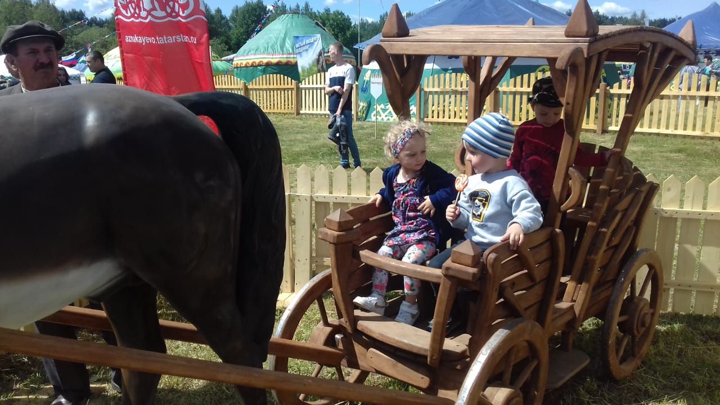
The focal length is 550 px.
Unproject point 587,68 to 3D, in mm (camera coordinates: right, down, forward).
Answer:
(952, -559, 2285)

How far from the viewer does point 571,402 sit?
2.90 meters

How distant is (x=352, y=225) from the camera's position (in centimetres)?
261

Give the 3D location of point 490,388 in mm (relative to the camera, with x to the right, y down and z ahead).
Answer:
(547, 783, 2295)

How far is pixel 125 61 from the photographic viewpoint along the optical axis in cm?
412

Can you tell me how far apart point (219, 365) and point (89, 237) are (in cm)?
53

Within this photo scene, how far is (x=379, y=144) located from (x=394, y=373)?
9110 millimetres

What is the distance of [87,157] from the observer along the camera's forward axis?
149 cm

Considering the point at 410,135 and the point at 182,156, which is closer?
the point at 182,156

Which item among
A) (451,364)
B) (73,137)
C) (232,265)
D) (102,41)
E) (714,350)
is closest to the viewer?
(73,137)

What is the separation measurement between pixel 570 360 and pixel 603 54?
153 centimetres

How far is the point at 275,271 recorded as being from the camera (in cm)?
200

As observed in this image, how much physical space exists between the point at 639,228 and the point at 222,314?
7.80 feet

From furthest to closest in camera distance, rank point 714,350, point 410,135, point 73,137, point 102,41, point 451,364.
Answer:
point 102,41, point 714,350, point 410,135, point 451,364, point 73,137

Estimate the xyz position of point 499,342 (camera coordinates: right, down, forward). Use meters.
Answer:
(0.54, 0.54, 2.12)

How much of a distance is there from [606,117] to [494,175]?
1141 cm

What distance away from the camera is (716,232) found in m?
3.72

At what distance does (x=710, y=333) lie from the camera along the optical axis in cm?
364

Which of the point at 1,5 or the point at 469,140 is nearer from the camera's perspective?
the point at 469,140

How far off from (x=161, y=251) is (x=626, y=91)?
1327cm

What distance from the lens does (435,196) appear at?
2.79 metres

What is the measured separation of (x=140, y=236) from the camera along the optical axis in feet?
5.14

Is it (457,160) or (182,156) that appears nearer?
(182,156)
